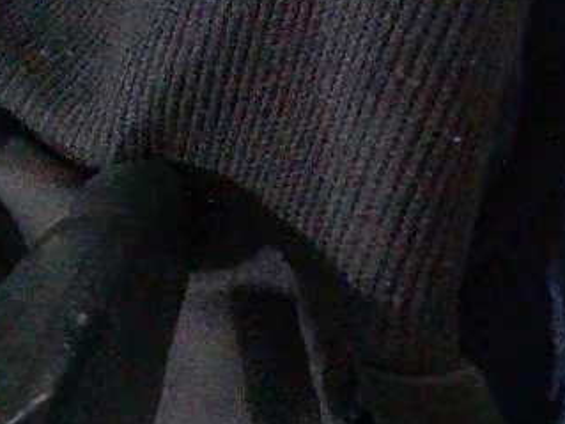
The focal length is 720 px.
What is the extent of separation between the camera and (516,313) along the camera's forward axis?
0.095 meters

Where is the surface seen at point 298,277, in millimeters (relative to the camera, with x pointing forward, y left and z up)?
(88, -2, -8)

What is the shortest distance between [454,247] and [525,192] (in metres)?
0.018

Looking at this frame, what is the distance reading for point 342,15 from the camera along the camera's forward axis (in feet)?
0.264

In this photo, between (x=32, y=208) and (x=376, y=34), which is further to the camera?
(x=32, y=208)

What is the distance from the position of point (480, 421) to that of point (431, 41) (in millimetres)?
46

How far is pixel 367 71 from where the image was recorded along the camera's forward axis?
7.9 cm

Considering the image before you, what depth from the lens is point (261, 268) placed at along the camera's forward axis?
9.7 cm

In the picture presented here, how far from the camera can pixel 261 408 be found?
0.349 ft

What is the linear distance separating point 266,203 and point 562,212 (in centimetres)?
3.9

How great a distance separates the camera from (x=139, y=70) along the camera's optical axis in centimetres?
9.3

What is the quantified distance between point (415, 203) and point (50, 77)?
0.056 metres

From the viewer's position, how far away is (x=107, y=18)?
99 millimetres

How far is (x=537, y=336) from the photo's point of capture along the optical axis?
0.095 meters

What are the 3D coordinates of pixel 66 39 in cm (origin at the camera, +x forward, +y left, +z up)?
(10.2, 3.1, 2.4)

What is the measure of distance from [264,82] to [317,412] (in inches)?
1.87

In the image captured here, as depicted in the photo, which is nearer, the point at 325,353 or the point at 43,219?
the point at 325,353

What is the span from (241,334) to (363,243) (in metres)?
0.032

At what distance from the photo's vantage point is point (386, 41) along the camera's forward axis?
0.078 meters

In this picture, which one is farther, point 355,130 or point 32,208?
point 32,208

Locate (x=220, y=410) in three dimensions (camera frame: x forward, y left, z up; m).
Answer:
(0.109, 0.009, -0.029)
